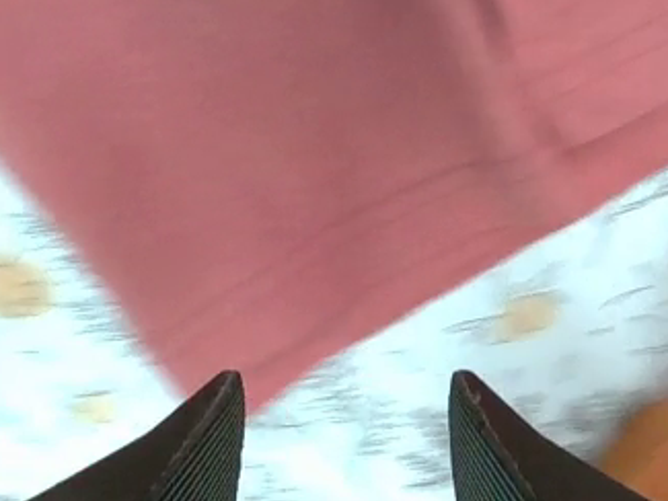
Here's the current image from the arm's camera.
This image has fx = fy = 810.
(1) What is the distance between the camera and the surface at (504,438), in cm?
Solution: Close to 10.7 centimeters.
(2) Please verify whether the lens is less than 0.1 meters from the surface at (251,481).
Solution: no
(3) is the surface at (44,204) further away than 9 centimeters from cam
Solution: yes
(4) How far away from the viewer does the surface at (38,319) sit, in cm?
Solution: Close to 22.6 centimeters.
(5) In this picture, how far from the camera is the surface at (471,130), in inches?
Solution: Approximately 8.3 inches.
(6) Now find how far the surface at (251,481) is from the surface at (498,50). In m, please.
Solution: Best guess: 0.150 meters.
